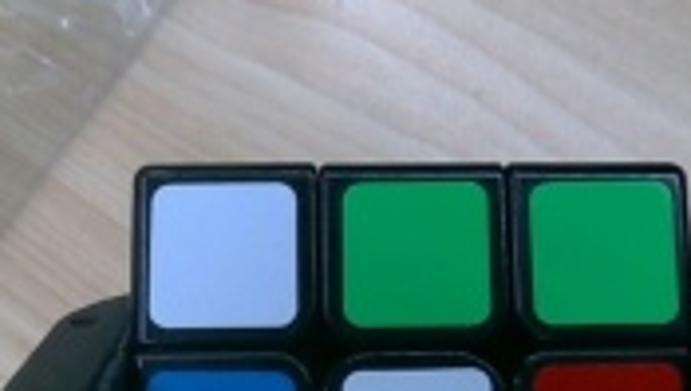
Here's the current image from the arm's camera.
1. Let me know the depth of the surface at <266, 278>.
8.7 cm.
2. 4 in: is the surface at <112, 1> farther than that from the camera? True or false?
true
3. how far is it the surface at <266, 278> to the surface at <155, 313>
That's roughly 1.2 cm.
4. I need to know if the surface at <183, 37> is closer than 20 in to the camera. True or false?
true
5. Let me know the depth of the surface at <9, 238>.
It's roughly 21.5 cm from the lens.
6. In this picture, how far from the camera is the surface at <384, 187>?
About 9.0 cm.
